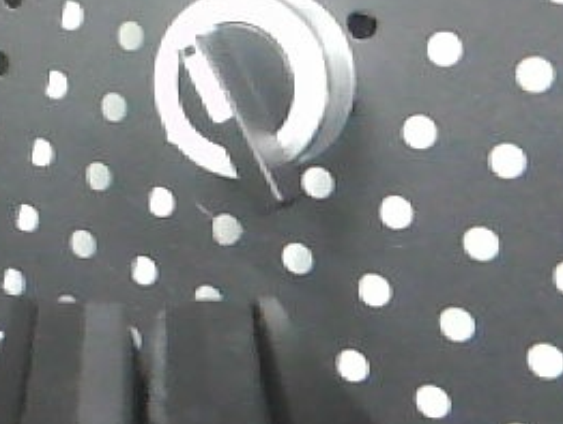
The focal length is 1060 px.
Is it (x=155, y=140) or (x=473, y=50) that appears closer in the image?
(x=473, y=50)

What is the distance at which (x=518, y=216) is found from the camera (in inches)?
8.13

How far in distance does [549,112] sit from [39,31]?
113 millimetres

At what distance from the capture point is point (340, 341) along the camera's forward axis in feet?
0.737

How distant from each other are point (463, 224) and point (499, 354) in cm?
2.5

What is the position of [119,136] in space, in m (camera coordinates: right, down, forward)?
(-0.036, -0.017, 0.237)

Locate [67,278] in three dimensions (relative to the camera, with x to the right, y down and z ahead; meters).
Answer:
(-0.050, 0.016, 0.250)

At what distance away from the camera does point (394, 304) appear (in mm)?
219

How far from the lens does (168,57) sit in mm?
196

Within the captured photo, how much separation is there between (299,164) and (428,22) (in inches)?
1.49

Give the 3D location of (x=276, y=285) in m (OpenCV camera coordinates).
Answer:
(-0.001, 0.015, 0.228)

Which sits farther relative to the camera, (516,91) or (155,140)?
(155,140)

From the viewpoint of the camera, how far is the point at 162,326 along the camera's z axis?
0.363ft

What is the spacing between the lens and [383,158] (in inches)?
8.45

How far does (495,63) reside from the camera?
202mm

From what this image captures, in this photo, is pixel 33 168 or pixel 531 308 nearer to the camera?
pixel 531 308

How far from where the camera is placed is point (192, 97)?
0.620 feet

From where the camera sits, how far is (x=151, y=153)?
0.235 meters
